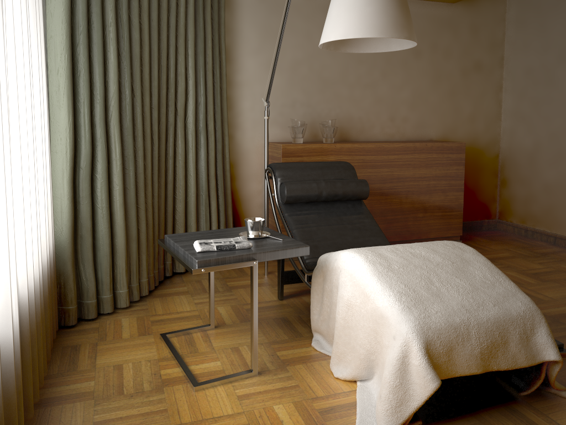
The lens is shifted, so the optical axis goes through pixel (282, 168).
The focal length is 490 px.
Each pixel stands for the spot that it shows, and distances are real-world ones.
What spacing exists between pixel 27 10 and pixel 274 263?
2.44 metres

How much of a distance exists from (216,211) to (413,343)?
2.17 m

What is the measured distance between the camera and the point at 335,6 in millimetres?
2155

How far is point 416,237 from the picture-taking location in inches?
162

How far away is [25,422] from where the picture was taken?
5.65 ft

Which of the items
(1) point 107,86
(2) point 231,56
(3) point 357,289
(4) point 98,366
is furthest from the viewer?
(2) point 231,56

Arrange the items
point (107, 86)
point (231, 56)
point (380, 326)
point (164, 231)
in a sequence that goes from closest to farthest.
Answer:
point (380, 326)
point (107, 86)
point (164, 231)
point (231, 56)

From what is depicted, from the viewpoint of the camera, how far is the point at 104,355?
2220mm

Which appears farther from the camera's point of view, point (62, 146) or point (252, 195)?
point (252, 195)

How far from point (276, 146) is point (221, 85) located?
2.03 ft

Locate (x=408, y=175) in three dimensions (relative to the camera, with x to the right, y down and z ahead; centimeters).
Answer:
(104, 6, 403)

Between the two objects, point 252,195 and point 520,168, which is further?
point 520,168

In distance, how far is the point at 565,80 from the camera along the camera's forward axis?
415 cm

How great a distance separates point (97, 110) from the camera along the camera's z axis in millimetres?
2564

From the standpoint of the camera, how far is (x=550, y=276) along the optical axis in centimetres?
340

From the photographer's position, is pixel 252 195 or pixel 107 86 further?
pixel 252 195

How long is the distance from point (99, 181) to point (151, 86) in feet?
2.35

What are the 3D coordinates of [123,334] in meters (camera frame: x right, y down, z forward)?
(-0.80, 0.83, 2.44)

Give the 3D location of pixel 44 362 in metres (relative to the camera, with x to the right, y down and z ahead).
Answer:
(-0.96, 0.78, 1.96)

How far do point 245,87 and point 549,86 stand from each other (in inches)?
105

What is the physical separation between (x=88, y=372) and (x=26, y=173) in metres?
0.92

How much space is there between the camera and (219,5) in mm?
3620

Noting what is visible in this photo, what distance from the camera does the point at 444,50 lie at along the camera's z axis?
456cm
